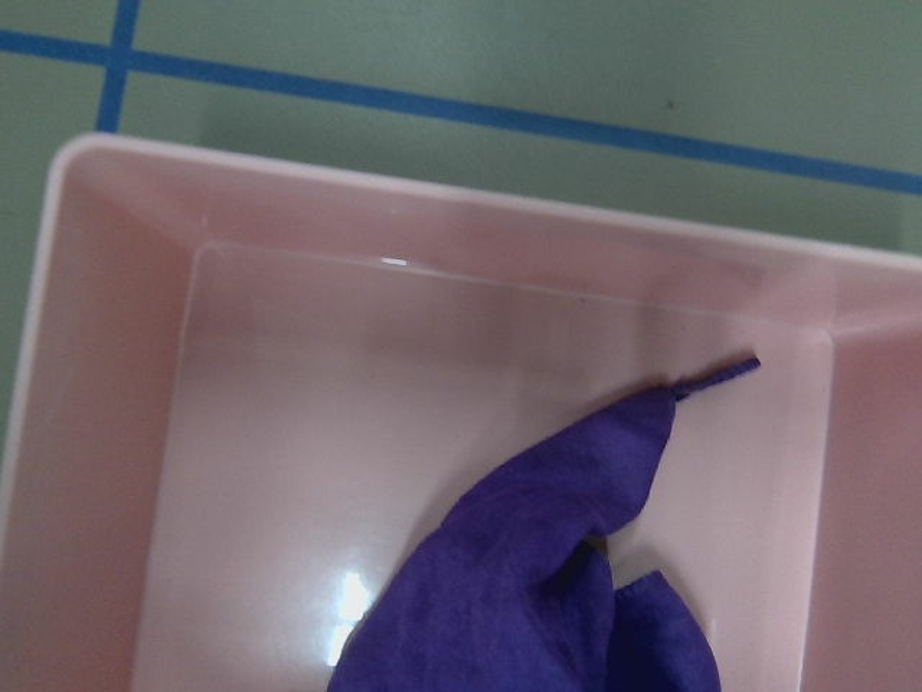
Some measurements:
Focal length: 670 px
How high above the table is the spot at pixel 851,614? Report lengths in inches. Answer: 1.1 inches
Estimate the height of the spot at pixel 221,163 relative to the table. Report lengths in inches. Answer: 4.1 inches
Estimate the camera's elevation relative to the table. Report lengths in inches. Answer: 12.2 inches
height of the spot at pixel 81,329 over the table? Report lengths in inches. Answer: 3.2 inches
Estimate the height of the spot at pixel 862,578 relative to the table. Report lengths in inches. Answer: 1.3 inches
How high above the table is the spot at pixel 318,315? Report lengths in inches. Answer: 0.0 inches
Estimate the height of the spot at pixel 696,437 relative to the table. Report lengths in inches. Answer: 0.0 inches
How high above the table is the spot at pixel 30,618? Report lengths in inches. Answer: 3.3 inches
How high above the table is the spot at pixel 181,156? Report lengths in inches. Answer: 4.2 inches
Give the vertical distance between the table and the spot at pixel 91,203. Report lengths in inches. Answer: 3.5 inches
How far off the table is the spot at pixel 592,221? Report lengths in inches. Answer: 4.1 inches
